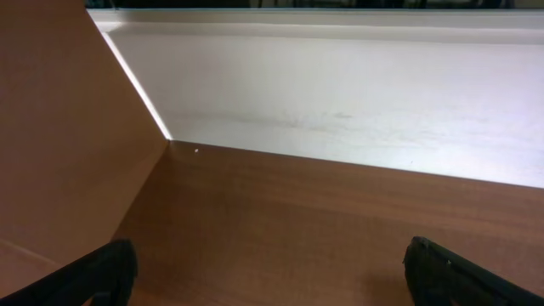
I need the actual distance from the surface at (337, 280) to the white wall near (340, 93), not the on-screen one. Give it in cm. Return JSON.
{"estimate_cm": 39.7}
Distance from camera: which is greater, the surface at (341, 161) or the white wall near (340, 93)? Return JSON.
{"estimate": "surface at (341, 161)"}
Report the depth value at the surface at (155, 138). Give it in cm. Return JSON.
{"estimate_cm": 84.9}
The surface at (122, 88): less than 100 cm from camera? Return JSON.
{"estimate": true}
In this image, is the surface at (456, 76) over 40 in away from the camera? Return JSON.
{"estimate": false}
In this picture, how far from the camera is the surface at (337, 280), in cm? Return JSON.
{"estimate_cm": 57.8}
